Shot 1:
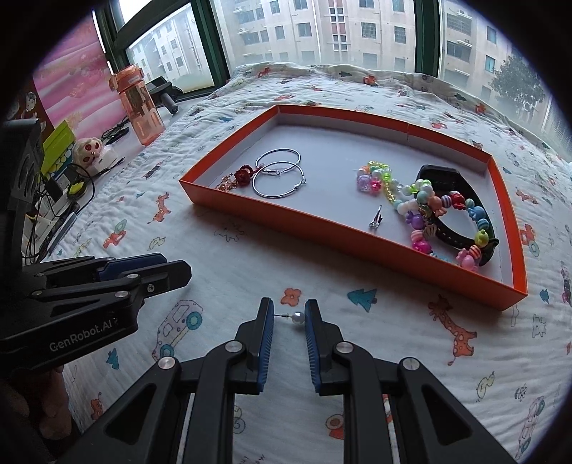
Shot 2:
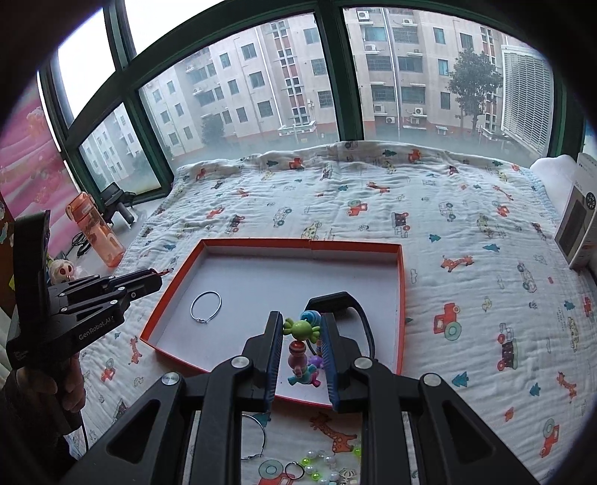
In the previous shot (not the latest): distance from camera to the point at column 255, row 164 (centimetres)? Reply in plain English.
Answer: The z-distance from the camera to the point at column 255, row 164 is 22.6 centimetres.
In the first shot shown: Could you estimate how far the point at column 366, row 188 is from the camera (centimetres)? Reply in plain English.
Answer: The picture puts the point at column 366, row 188 at a depth of 18.0 centimetres.
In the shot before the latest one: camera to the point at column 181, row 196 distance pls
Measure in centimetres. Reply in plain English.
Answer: The z-distance from the camera to the point at column 181, row 196 is 22.0 centimetres.
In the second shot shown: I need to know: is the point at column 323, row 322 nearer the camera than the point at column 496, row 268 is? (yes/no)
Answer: yes
